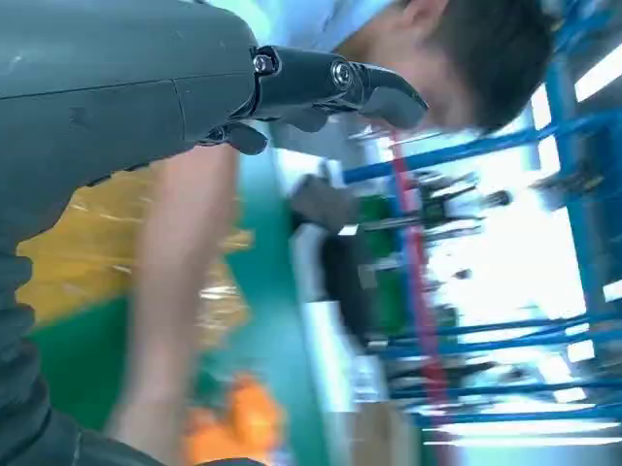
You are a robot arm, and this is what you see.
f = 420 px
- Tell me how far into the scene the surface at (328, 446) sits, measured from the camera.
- ~90.1 centimeters
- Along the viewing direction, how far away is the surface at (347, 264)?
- ~97.3 centimeters
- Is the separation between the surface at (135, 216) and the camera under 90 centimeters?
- yes
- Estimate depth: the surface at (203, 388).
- ~52.8 centimeters
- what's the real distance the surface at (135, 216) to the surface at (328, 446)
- ~70.0 centimeters
